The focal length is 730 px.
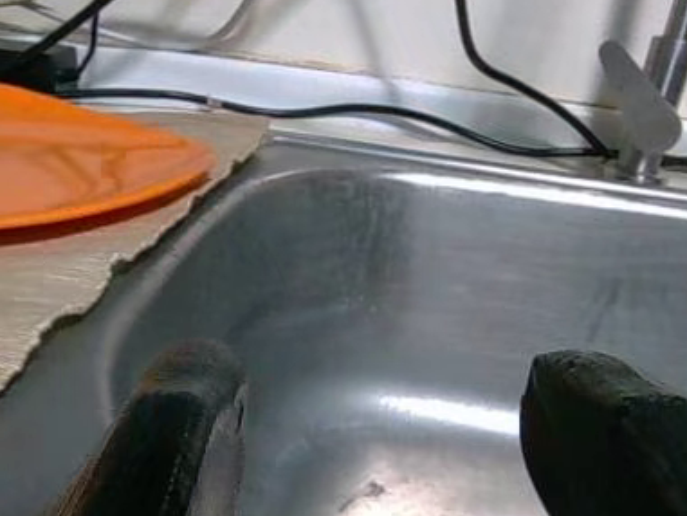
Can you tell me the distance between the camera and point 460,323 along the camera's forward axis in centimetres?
48.2

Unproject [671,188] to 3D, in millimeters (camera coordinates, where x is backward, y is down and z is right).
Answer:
(-470, -44, 209)

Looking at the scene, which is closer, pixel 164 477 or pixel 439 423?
pixel 164 477

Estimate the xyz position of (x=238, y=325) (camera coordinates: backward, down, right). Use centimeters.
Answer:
(-38.6, 3.7, -5.6)

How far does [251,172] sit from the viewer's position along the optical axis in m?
0.400

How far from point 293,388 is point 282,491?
0.066 m

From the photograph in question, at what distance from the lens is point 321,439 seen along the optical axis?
46.0 cm

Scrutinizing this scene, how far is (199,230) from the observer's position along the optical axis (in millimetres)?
312

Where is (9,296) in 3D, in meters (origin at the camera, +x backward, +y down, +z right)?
(-0.205, 0.011, -0.095)

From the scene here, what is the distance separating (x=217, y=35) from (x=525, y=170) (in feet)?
0.816

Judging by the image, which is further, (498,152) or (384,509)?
(498,152)

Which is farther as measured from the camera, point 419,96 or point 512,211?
point 419,96

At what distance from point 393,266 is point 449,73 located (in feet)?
0.543

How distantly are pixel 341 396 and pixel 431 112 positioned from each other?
21.6cm

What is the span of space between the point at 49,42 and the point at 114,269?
31.5cm

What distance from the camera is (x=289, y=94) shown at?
54.3cm

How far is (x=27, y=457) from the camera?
145mm

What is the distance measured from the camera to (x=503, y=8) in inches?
20.54

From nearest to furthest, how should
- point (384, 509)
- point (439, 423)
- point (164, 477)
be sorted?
point (164, 477) → point (384, 509) → point (439, 423)

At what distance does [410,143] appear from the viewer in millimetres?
522

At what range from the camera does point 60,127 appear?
14.98 inches

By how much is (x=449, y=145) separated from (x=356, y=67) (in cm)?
9.2

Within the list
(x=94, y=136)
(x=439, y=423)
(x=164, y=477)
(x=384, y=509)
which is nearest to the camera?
(x=164, y=477)
